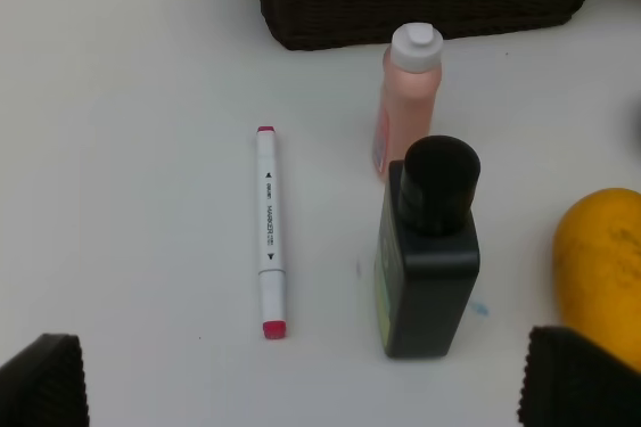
Which way, and how far, should the hand shift sideways to be centered on the mango at pixel (x=600, y=262)? Answer in a sentence. -> Compared with the fingertips, the mango at pixel (x=600, y=262) sits off to the side by 16.0 cm right.
How far should the hand move laterally to line up with the marker at pixel (x=269, y=232)? Answer in a sentence. -> To be in line with the marker at pixel (x=269, y=232), the fingertips should slide 1.0 cm left.
Moving forward 38 cm along where it's aimed, does the hand stay short of the marker at pixel (x=269, y=232)? -> no
